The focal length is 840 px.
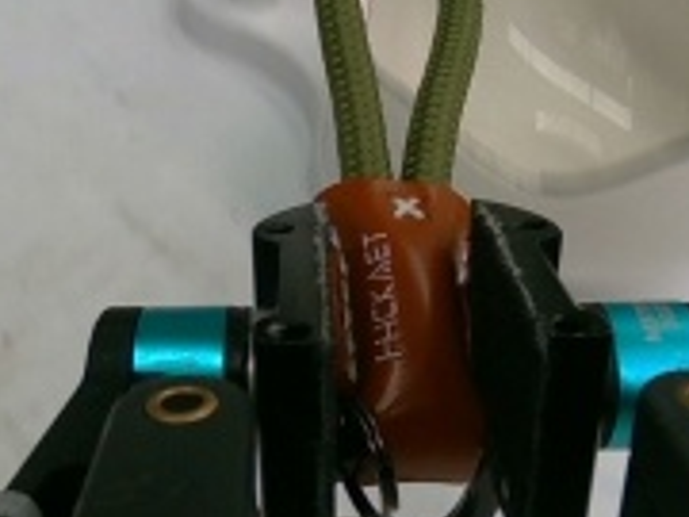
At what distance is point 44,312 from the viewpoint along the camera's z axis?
23.2cm

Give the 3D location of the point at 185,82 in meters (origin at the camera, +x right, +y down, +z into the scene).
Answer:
(-0.059, -0.065, 0.315)

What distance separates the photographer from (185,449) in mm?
64

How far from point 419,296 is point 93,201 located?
0.618 ft

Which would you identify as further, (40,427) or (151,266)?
(151,266)

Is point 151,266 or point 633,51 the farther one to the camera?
point 633,51

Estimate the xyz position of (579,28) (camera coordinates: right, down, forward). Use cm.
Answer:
(7.9, -7.7, 28.7)

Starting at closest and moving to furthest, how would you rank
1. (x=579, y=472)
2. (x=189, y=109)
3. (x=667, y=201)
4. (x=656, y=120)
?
(x=579, y=472), (x=667, y=201), (x=656, y=120), (x=189, y=109)

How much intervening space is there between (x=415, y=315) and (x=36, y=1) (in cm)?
29.1

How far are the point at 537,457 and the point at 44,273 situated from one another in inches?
7.61

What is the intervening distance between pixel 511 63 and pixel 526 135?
0.083 ft

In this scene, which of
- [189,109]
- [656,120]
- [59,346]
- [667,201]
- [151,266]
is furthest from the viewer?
[189,109]

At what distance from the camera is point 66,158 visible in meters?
0.277

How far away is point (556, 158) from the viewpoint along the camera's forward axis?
29.3cm

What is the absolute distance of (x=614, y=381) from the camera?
0.083 metres

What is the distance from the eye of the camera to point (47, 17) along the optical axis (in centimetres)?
33.1

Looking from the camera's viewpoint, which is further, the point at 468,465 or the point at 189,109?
the point at 189,109

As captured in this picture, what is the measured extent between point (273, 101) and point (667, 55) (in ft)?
0.453

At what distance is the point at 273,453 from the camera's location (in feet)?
0.266

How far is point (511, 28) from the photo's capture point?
0.944ft

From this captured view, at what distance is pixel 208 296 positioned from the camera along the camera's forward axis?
0.808ft

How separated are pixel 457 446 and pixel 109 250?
7.01 inches

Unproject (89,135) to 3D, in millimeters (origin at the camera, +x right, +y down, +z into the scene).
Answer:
(-87, -41, 287)
